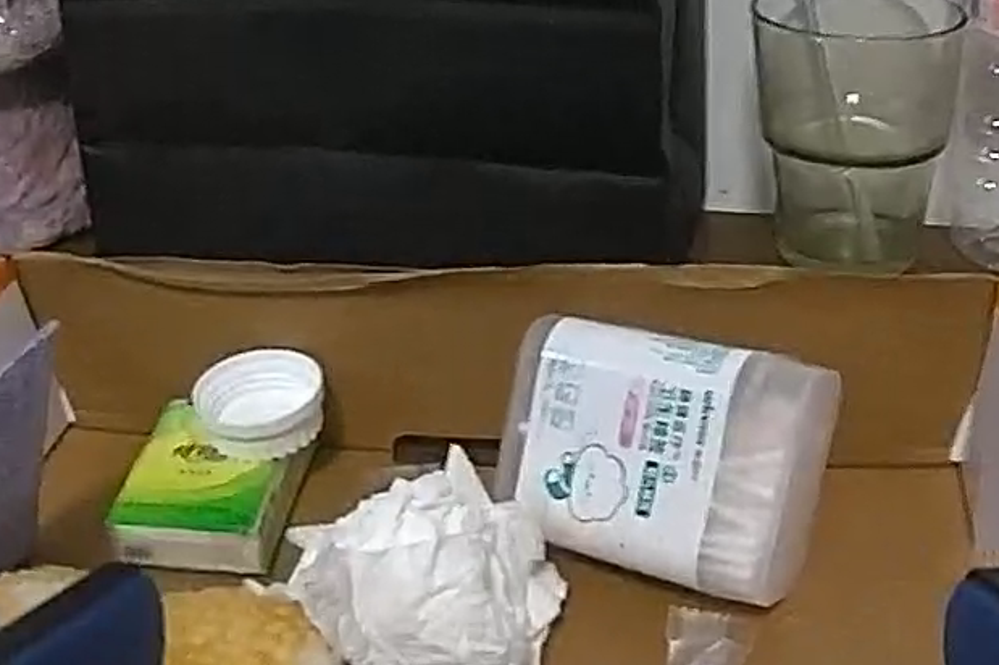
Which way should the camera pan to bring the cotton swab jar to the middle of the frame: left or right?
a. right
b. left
a
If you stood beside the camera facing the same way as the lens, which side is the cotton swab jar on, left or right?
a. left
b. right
b
